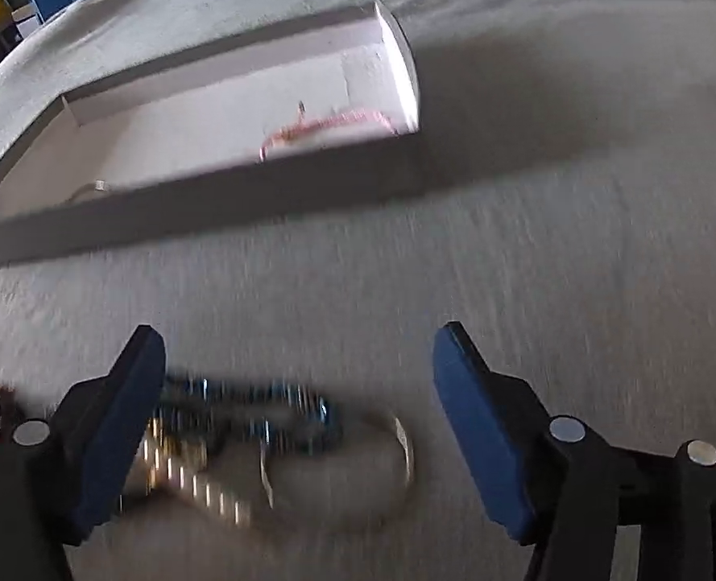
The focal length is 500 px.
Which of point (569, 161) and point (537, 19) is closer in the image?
point (569, 161)

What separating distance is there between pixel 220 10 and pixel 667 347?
0.596 metres

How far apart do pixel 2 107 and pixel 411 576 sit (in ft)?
2.144

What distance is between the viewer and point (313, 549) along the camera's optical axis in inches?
5.30

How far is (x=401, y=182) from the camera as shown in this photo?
0.220 m

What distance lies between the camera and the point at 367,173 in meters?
0.215

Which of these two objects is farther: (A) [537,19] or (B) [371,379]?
(A) [537,19]

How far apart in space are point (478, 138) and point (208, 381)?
0.181 m

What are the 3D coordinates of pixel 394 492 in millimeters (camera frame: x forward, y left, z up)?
(143, -12, -62)

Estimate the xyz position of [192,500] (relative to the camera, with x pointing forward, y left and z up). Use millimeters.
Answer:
(150, 53, -73)

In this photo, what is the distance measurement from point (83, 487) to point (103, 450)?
0.036 ft

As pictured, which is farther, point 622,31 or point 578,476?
point 622,31

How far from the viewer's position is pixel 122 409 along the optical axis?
0.285 feet

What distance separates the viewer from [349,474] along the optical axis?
0.150 meters

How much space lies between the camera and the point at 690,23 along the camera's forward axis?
0.991 feet

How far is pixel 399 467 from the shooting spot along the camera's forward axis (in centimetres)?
14.9

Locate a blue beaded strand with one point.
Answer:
(253,409)

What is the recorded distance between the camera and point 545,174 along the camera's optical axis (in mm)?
222
